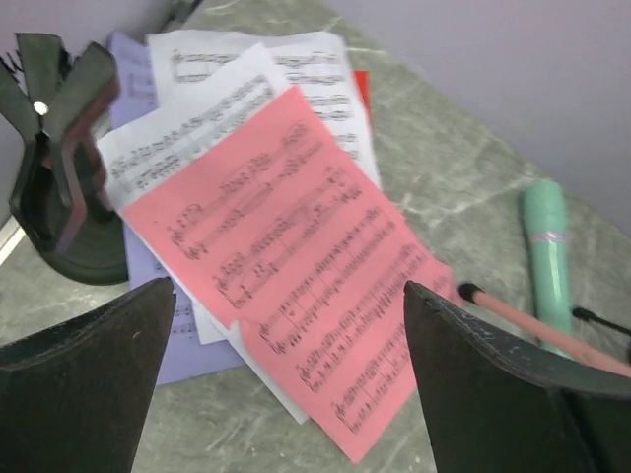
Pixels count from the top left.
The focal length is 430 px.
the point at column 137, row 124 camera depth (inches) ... 14
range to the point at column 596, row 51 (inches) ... 16
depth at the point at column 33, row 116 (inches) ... 6
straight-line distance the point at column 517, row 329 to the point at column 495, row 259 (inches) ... 3
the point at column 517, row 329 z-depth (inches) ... 19
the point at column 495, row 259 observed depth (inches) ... 19
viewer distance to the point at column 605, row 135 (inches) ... 19
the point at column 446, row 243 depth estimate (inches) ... 19
